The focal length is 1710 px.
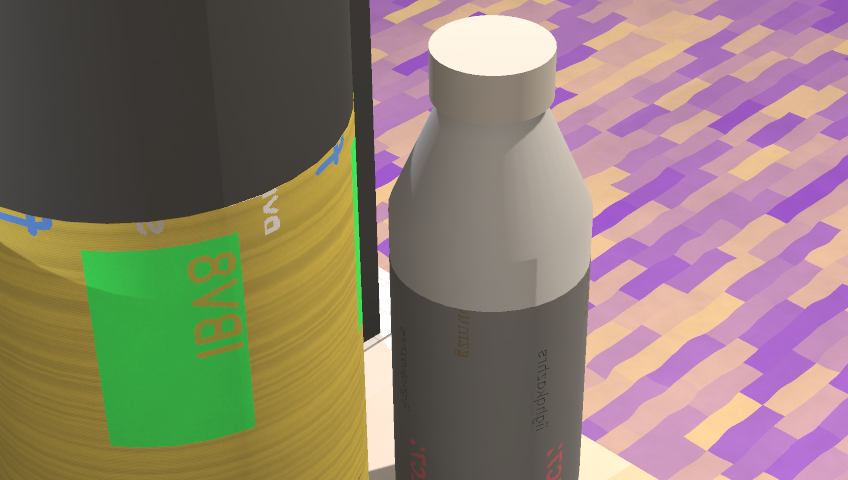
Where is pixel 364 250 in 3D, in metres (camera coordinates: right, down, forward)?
(-0.018, 0.003, 0.522)

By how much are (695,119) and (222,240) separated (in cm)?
156.0

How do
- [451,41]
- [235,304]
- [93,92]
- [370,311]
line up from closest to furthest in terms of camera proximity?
1. [93,92]
2. [235,304]
3. [451,41]
4. [370,311]

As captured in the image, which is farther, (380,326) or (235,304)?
(380,326)

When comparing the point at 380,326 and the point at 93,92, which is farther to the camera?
the point at 380,326

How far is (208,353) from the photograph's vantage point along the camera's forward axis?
0.34 meters

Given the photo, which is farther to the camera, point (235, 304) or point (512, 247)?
point (512, 247)

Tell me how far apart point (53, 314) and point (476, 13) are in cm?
175.2

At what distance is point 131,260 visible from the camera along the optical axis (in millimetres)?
327

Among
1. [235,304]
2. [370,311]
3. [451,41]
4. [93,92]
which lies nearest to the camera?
[93,92]

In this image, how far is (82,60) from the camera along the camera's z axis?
302mm

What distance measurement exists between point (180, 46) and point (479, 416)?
0.16 metres

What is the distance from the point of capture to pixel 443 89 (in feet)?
1.29

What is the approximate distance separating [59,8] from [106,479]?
0.11 m

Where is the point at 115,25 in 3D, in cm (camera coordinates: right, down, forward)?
(-5.4, -3.8, 29.9)

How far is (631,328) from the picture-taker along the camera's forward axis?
154.5 centimetres

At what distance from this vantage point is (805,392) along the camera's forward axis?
1.47 m

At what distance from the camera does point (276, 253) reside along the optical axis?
0.34 m

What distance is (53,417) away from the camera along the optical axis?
1.165 feet

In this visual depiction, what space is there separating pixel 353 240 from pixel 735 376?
1162mm

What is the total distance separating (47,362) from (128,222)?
42 mm

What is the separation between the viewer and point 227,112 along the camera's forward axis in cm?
31.6

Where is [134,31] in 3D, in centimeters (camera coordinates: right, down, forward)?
(-5.1, -3.7, 30.0)
